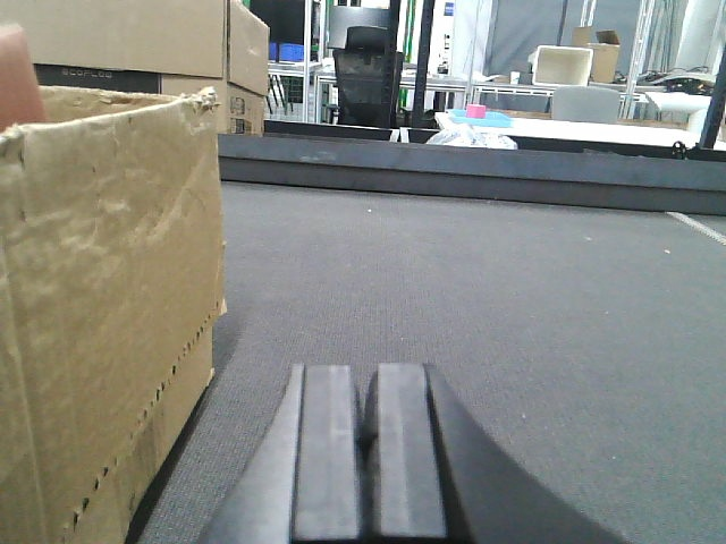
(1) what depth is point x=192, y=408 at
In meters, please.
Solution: It's roughly 0.387 m from the lens.
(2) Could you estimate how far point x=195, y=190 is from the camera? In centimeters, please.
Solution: The camera is 32.7 cm from point x=195, y=190.
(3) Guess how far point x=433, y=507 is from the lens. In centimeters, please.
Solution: About 7.6 cm.
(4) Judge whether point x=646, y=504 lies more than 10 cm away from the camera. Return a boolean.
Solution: true
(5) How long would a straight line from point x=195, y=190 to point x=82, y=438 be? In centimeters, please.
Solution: Just about 16.5 cm.
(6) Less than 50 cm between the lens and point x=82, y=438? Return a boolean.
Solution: true
